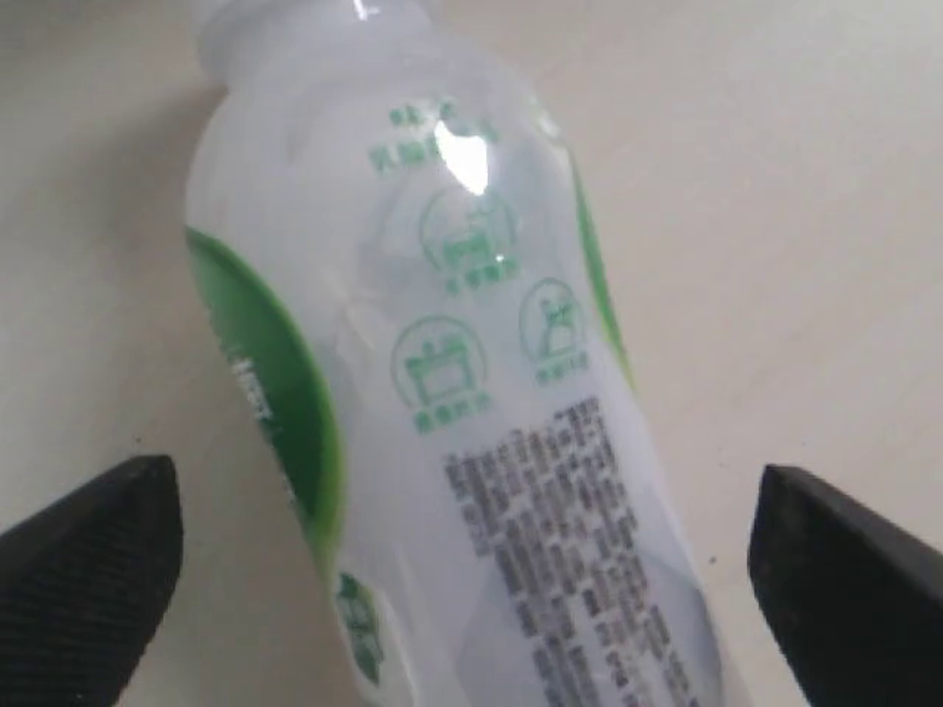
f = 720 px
(1) Specify the displacement of the fingertips to the bottle, resolved along the gripper's left-right, up-down and forward-back axes.
[1] 1.1 centimetres to the left, then 4.6 centimetres up, then 1.1 centimetres back
[2] 1.1 centimetres to the left, then 4.6 centimetres down, then 1.1 centimetres back
Solution: 1
